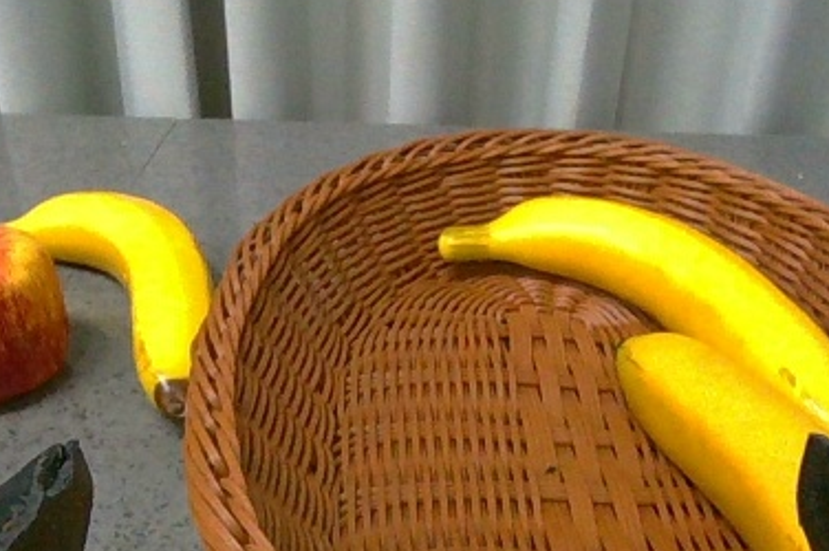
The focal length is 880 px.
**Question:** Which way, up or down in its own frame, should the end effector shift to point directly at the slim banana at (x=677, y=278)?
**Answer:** down

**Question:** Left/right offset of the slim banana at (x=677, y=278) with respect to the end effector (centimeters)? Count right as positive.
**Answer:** 13

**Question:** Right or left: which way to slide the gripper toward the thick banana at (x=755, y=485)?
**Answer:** right

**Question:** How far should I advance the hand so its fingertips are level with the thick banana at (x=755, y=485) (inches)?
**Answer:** 5

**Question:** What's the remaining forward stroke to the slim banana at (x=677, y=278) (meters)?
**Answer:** 0.23

